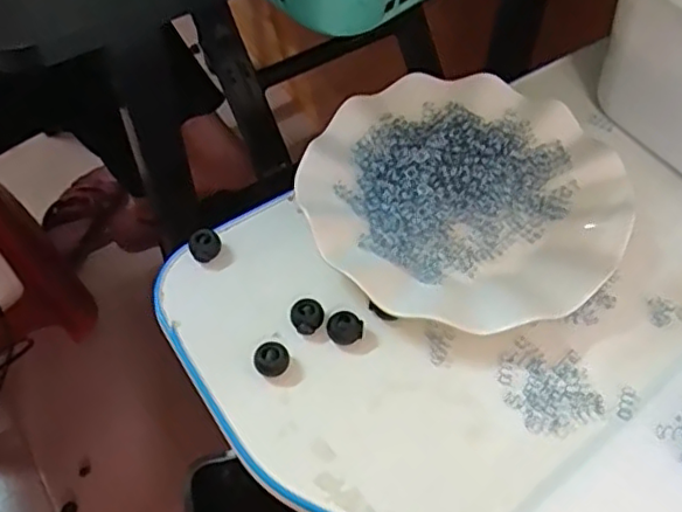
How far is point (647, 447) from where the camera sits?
32.7cm

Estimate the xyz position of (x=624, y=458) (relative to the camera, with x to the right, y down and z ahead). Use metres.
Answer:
(0.133, 0.095, 0.326)

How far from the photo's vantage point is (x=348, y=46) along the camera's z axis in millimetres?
593

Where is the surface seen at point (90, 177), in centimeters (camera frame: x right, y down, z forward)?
(-45.5, -14.3, 125.7)

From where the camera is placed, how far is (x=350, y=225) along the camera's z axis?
399mm

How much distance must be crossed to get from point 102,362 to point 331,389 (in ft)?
2.59

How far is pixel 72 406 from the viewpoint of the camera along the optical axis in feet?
3.33

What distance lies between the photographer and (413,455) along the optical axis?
0.34 meters

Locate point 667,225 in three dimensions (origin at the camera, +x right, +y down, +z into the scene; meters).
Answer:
(0.198, -0.019, 0.419)

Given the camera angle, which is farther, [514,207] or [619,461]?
[514,207]

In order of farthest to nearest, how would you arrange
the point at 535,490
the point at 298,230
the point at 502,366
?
the point at 298,230 → the point at 502,366 → the point at 535,490

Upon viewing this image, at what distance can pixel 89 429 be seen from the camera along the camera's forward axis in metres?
1.01

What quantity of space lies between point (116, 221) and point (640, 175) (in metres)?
0.96

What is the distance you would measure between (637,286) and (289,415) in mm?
209

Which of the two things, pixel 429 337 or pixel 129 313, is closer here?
pixel 429 337

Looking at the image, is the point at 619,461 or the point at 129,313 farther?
the point at 129,313

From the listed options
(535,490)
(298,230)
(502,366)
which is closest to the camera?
(535,490)

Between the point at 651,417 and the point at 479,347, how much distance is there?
0.291 feet

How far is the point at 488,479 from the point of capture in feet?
1.08

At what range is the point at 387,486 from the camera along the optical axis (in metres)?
0.33

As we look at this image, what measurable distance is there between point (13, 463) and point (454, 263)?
2.909 feet

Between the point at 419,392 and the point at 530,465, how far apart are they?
0.06 meters

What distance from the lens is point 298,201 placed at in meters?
0.40
